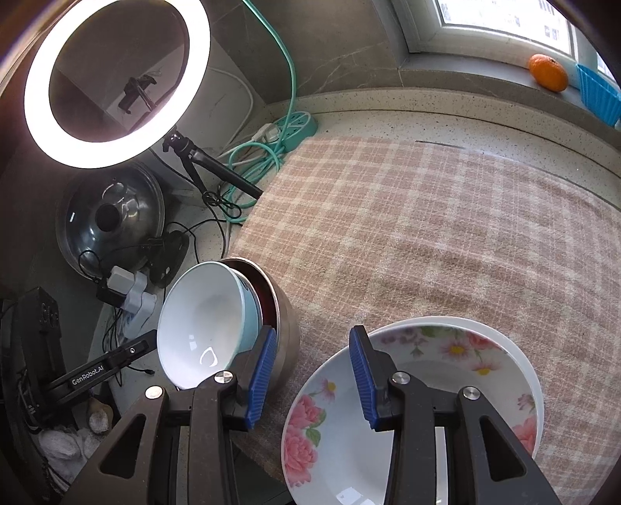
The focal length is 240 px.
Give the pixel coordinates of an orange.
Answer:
[548, 72]

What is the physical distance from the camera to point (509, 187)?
0.620ft

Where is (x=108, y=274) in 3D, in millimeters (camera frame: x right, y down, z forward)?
(-411, 9, 356)

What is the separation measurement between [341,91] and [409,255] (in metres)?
0.39

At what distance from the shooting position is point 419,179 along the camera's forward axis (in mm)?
244

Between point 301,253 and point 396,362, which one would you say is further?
point 301,253

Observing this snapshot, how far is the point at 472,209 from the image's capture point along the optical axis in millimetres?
201

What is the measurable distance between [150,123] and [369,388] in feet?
1.17

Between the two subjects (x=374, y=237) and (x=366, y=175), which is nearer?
(x=374, y=237)

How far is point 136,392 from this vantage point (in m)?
0.36

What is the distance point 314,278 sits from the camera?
0.829 feet

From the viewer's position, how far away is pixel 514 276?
0.514 feet

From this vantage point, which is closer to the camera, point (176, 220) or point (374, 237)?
point (374, 237)

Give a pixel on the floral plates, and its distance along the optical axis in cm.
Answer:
(446, 366), 13.2 cm

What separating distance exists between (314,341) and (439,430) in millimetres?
141

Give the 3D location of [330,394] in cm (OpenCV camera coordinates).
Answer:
(1.3, 8.7, 15.2)

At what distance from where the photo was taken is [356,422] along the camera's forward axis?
14.9cm

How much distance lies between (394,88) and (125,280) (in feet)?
2.09

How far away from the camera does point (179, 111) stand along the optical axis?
239 millimetres
